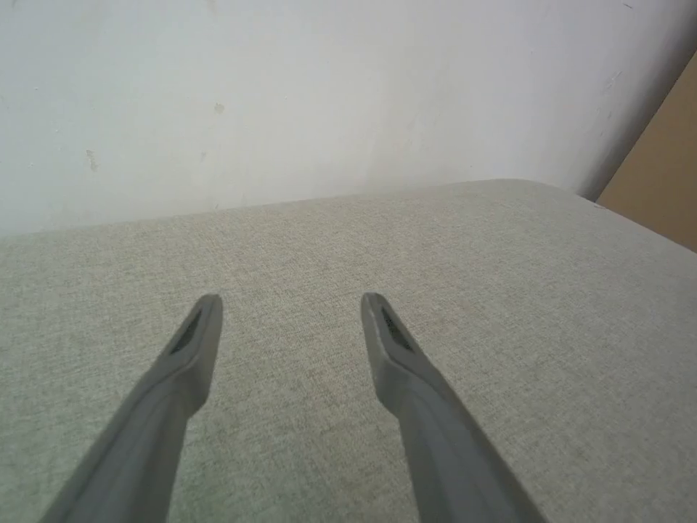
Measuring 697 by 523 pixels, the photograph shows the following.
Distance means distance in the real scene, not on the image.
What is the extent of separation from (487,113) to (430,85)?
147mm

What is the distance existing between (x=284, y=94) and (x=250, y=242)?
226mm

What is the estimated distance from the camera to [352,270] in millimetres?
229

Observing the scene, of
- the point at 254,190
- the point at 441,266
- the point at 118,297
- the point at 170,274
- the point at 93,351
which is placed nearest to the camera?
the point at 93,351

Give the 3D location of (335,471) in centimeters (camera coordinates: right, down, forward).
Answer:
(-0.5, 7.3, 12.6)

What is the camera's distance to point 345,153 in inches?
19.09

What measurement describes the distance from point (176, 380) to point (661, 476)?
0.606 ft

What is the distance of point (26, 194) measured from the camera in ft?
0.988

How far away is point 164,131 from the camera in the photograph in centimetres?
33.9

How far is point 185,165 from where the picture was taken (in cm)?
37.2

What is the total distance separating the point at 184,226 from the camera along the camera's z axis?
0.821 ft

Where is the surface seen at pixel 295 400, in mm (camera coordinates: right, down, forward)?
(-22, 57, 145)

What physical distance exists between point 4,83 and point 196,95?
0.515ft

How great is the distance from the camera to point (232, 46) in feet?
1.084

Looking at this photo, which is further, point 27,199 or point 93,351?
point 27,199

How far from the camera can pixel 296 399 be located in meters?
0.145

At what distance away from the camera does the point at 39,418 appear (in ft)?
0.390

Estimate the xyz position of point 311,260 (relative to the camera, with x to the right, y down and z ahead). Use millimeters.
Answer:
(-24, 0, 232)

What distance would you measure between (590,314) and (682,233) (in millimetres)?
699

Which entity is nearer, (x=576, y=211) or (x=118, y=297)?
(x=118, y=297)

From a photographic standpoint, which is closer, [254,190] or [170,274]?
[170,274]

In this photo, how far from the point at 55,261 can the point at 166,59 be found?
0.216 metres

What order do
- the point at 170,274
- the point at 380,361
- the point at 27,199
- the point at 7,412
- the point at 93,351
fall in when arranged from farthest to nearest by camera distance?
the point at 27,199 → the point at 170,274 → the point at 93,351 → the point at 7,412 → the point at 380,361
